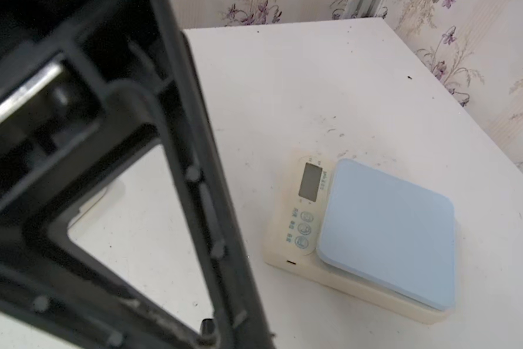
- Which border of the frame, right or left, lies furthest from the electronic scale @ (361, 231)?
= left
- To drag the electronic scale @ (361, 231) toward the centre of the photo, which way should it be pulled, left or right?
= left
